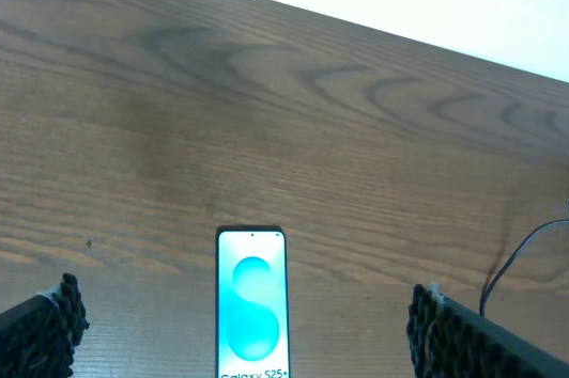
[request] From the wrist cam's point of view, where is the phone seen at (252,324) relative to the gripper's aim, horizontally and vertically?
[reply] Right by 3 mm, then down by 206 mm
[request] How far does the TCP still need to travel forward to reach the level of the phone seen at (252,324)?
[reply] ~181 mm
